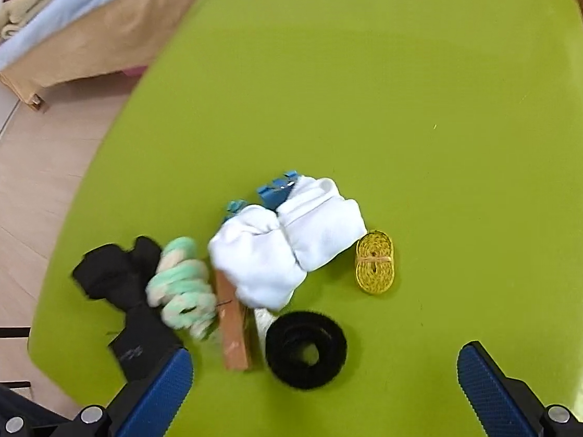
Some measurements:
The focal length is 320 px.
Q: longest dimension the yellow coil
Report lengths in m.
A: 0.031 m
Q: Find the true width of the yellow coil. Report lengths in m.
A: 0.019 m
Q: What's the distance from my viewpoint to the yellow coil? Report lengths in m.
A: 0.151 m
Q: How far off is the green table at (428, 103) from whoever took this picture? Report lengths in m.
A: 0.188 m
Q: Next, the distance between the green table and the black cloth at (125, 285). Report lengths in m.
A: 0.215 m
